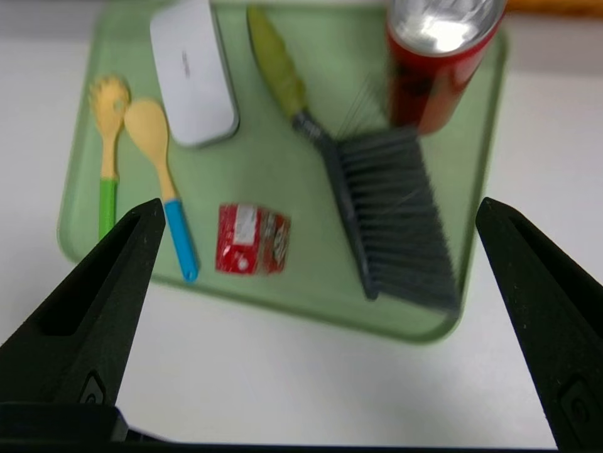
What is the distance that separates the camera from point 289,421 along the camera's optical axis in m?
0.347

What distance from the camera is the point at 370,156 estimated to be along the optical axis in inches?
12.20

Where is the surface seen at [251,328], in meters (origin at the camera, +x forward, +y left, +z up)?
(0.361, 0.045, -0.090)

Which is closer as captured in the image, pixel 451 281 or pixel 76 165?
pixel 451 281

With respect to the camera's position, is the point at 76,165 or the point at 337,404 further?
the point at 76,165

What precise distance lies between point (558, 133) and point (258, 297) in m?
0.278

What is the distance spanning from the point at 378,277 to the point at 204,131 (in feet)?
0.641

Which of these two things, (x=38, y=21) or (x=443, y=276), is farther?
(x=38, y=21)

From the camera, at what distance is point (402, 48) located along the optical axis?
0.210 metres

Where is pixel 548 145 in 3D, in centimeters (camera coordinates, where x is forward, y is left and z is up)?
(33.1, -19.5, 6.4)

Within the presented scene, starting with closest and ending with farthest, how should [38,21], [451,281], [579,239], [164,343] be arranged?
[451,281] → [579,239] → [164,343] → [38,21]

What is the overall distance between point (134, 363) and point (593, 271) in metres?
0.395

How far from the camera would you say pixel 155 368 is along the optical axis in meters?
0.375

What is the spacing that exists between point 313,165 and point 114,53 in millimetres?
242

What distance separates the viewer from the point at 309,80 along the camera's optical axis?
0.371 metres

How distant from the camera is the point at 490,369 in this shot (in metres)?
0.320

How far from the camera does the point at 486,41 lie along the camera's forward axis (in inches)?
8.00

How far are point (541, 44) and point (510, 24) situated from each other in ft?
0.100

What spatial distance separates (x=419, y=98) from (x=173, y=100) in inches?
8.50

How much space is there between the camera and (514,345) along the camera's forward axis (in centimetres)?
31.8

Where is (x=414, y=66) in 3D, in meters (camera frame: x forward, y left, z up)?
(0.220, -0.060, 0.085)

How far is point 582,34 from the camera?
1.108ft

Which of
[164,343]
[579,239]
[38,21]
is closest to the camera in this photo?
[579,239]
